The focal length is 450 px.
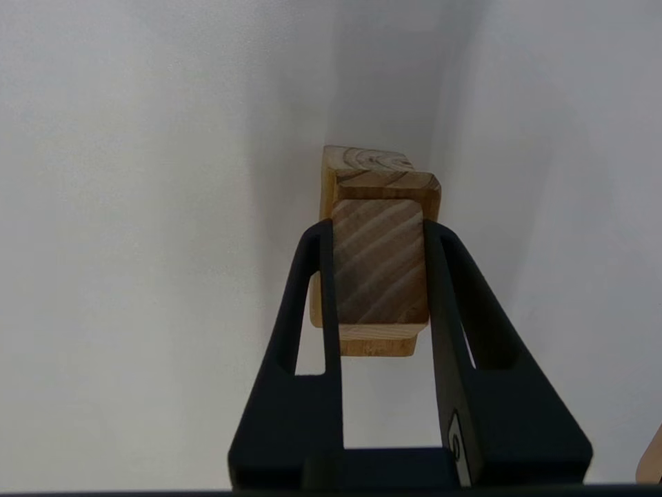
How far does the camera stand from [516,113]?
155 millimetres

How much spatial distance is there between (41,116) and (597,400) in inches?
10.86

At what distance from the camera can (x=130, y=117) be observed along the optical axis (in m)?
0.153

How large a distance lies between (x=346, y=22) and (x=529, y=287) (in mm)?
130

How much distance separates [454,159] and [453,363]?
4.02 inches

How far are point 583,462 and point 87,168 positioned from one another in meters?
0.168

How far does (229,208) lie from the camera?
169mm

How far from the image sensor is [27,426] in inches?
8.59

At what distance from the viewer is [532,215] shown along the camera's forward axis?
0.174m

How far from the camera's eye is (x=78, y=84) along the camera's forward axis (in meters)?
0.147

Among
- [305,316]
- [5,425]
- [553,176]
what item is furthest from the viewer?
[5,425]

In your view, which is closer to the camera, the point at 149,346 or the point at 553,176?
the point at 553,176

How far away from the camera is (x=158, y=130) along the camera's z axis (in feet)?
0.508

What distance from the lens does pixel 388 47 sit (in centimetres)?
14.5

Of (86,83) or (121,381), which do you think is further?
(121,381)

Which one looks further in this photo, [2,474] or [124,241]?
[2,474]

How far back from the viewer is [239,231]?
6.83 inches

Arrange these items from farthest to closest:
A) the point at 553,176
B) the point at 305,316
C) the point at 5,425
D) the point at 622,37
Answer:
1. the point at 5,425
2. the point at 305,316
3. the point at 553,176
4. the point at 622,37

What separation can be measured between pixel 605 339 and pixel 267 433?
198mm

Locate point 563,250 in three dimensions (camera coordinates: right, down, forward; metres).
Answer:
(0.097, 0.001, 0.182)

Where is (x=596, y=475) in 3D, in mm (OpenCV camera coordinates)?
(159, 137, 257)

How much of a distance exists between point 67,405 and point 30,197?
0.106 metres

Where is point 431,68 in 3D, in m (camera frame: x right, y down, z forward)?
(0.034, -0.060, 0.148)
